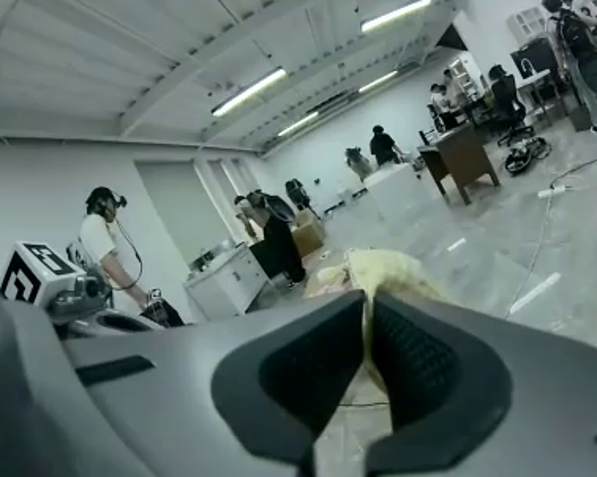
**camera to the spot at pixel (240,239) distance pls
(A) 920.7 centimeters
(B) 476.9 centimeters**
B

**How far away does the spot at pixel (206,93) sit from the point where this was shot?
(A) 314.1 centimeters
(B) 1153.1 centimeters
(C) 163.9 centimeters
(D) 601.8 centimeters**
A

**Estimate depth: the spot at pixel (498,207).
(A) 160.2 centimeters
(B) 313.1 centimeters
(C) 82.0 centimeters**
A

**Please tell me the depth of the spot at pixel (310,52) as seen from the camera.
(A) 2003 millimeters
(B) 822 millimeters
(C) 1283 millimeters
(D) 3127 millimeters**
D

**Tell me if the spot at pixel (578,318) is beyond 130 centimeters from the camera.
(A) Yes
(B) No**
B

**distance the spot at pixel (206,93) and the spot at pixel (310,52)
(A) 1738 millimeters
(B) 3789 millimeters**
A

